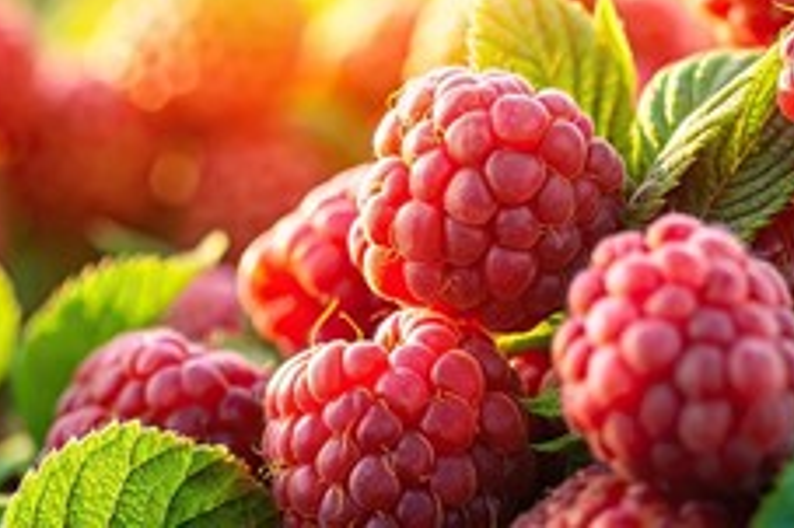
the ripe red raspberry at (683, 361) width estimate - 20 millimeters
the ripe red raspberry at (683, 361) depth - 231 millimeters
